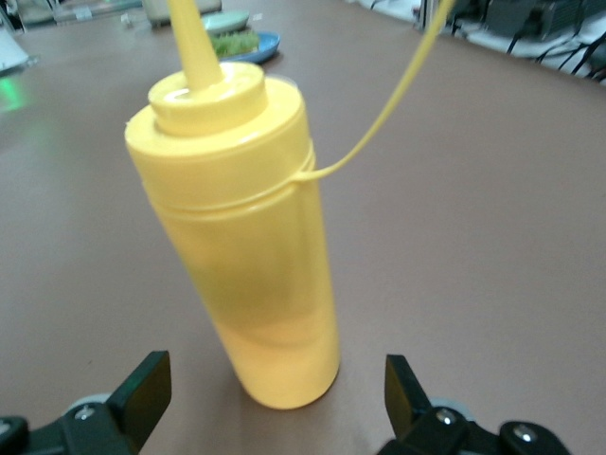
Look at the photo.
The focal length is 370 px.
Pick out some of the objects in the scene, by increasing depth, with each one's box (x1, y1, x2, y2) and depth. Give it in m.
yellow squeeze bottle: [125, 0, 339, 409]; 0.101 m
green sponge: [210, 30, 259, 59]; 0.731 m
blue plate: [221, 32, 280, 64]; 0.777 m

